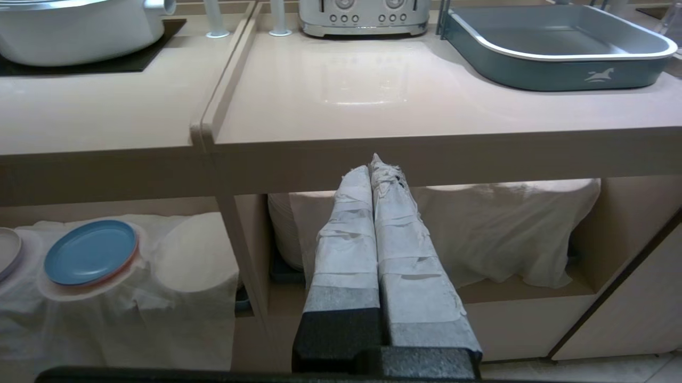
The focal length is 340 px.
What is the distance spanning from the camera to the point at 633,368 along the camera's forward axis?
1.10m

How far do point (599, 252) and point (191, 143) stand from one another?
944 millimetres

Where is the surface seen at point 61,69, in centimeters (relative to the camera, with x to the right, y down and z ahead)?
(-56.2, -25.1, 67.8)

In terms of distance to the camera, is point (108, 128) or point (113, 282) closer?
point (108, 128)

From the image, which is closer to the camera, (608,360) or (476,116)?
(476,116)

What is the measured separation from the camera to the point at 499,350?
103.1 cm

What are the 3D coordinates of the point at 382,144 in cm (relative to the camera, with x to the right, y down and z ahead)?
(5.9, -7.2, 49.8)

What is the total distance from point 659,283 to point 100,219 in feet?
4.74

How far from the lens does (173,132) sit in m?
0.50

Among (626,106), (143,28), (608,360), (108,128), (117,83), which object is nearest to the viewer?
(108,128)

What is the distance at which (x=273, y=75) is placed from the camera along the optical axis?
2.156ft

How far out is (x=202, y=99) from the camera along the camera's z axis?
20.68 inches

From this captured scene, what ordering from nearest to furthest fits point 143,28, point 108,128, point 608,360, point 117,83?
1. point 108,128
2. point 117,83
3. point 143,28
4. point 608,360

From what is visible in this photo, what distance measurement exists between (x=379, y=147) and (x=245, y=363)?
2.620ft

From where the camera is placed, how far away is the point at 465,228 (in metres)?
0.80

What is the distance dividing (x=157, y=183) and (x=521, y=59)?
2.045 feet

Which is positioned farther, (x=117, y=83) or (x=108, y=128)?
(x=117, y=83)

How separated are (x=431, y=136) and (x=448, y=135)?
1.01 inches

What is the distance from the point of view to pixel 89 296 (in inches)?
30.36

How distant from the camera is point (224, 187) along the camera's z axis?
539mm

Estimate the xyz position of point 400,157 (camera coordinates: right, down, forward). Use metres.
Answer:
(0.088, -0.055, 0.514)

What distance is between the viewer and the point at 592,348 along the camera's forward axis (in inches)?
41.52

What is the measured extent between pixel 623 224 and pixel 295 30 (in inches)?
35.41
